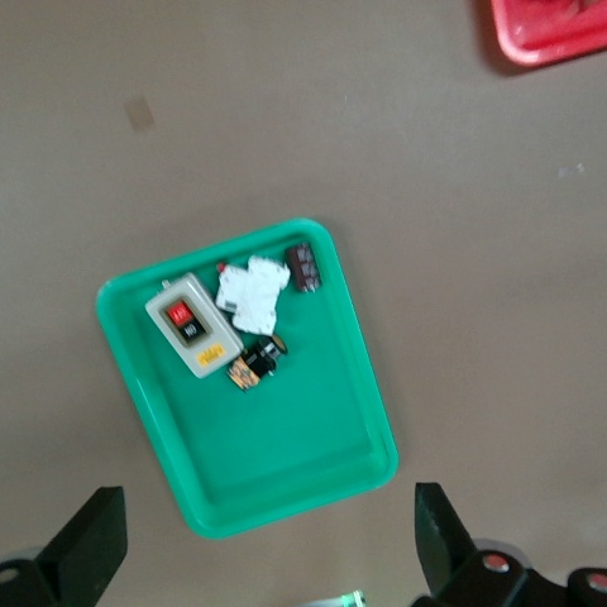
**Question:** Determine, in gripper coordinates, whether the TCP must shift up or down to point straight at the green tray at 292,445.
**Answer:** Down

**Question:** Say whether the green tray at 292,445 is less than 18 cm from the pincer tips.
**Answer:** No

